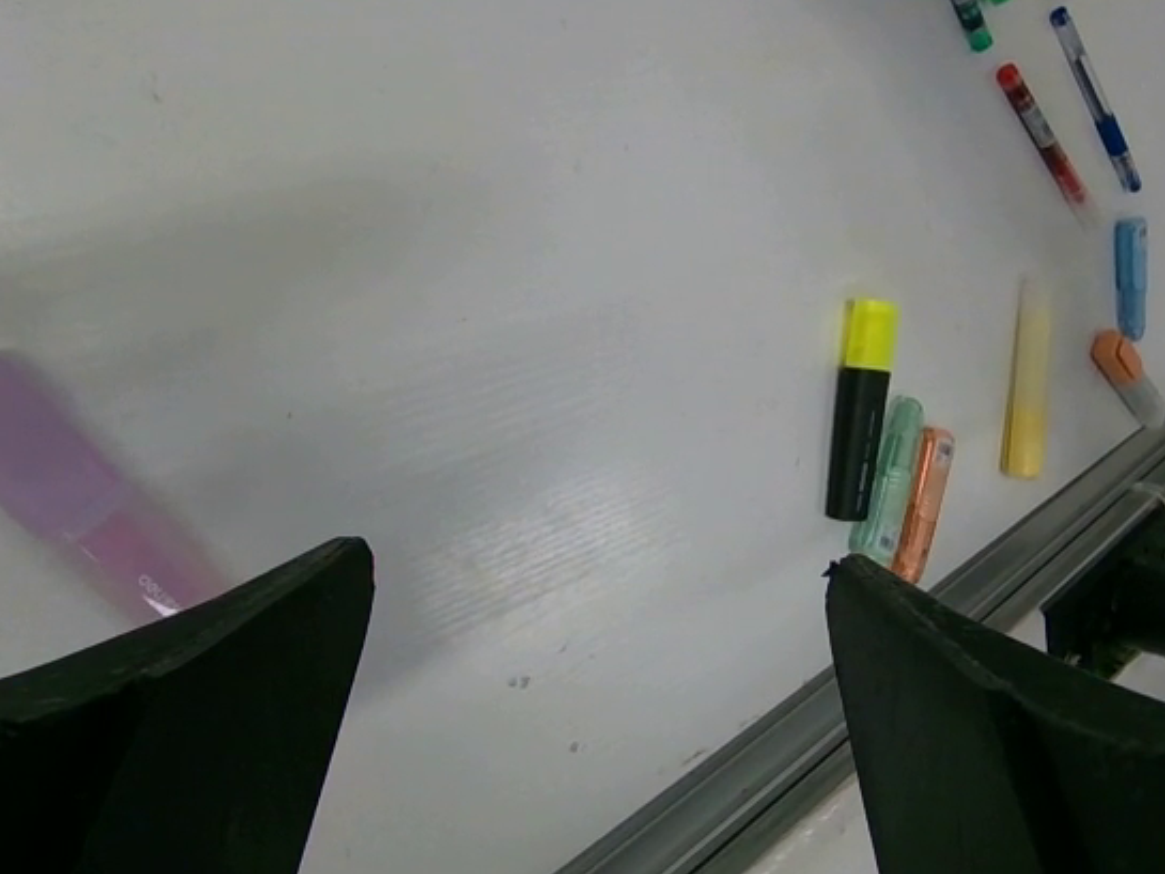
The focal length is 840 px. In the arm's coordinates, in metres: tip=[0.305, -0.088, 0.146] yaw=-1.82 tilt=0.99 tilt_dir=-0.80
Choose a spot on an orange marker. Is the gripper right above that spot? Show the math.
Orange marker: at (939, 447)
Going straight down, the gripper lands at: (335, 493)
Gap right in the picture ≈ 0.312 m
Gap up in the picture ≈ 0.003 m
Picture right, in the arm's axes = (cos(yaw), sin(yaw)) = (cos(-1.82), sin(-1.82)) = (-0.247, -0.969)
Picture up, in the arm's axes = (-sin(yaw), cos(yaw)) = (0.969, -0.247)
Move = gap right × picture right + gap up × picture up = 0.312 × (-0.247, -0.969) + 0.003 × (0.969, -0.247) = (-0.074, -0.303) m
New position = tip + move = (0.305, -0.088) + (-0.074, -0.303) = (0.231, -0.391) m
Distance to move = √((-0.074)² + (-0.303)²) = 0.312 m
Lined up (within 0.02 m)? 0.312 ≥ 0.02, so no
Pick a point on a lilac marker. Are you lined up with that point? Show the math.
Lilac marker: at (13, 441)
Going straight down, the gripper lands at: (335, 493)
Gap right in the picture ≈ -0.080 m
Gap up in the picture ≈ 0.019 m
Picture right, in the arm's axes = (cos(yaw), sin(yaw)) = (cos(-1.82), sin(-1.82)) = (-0.247, -0.969)
Picture up, in the arm's axes = (-sin(yaw), cos(yaw)) = (0.969, -0.247)
Move = gap right × picture right + gap up × picture up = -0.080 × (-0.247, -0.969) + 0.019 × (0.969, -0.247) = (0.038, 0.073) m
New position = tip + move = (0.305, -0.088) + (0.038, 0.073) = (0.343, -0.015) m
Distance to move = √(0.038² + 0.073²) = 0.082 m
Lined up (within 0.02 m)? 0.082 ≥ 0.02, so no
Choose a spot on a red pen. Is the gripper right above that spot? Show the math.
Red pen: at (1010, 80)
Going straight down, the gripper lands at: (335, 493)
Gap right in the picture ≈ 0.369 m
Gap up in the picture ≈ 0.202 m
Picture right, in the arm's axes = (cos(yaw), sin(yaw)) = (cos(-1.82), sin(-1.82)) = (-0.247, -0.969)
Picture up, in the arm's axes = (-sin(yaw), cos(yaw)) = (0.969, -0.247)
Move = gap right × picture right + gap up × picture up = 0.369 × (-0.247, -0.969) + 0.202 × (0.969, -0.247) = (0.105, -0.407) m
New position = tip + move = (0.305, -0.088) + (0.105, -0.407) = (0.410, -0.495) m
Distance to move = √(0.105² + (-0.407)²) = 0.420 m
Lined up (within 0.02 m)? 0.420 ≥ 0.02, so no
